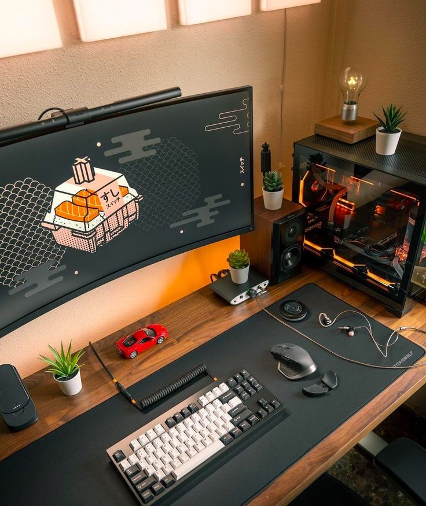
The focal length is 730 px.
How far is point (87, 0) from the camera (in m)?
1.38
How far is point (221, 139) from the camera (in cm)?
153.3
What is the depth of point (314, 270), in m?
1.81
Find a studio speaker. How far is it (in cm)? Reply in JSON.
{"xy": [276, 240], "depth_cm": 170.0}
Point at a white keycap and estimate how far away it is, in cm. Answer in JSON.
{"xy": [197, 460], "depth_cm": 134.9}
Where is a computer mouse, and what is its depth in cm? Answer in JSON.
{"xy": [293, 361], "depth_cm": 150.5}
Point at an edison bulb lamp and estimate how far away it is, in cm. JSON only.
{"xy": [351, 92], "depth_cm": 172.5}
